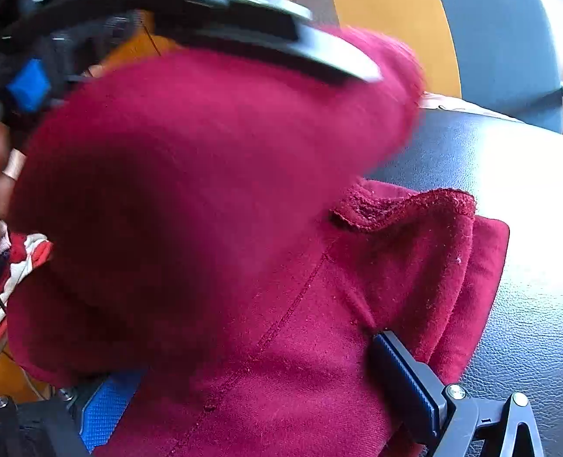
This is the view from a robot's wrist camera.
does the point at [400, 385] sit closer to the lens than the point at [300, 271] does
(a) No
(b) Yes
(b)
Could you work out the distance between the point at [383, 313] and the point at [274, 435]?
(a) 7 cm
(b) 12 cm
(a)
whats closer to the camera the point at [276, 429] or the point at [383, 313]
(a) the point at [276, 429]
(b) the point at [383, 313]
(a)
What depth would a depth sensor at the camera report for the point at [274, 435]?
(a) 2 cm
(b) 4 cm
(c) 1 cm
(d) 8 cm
(d)
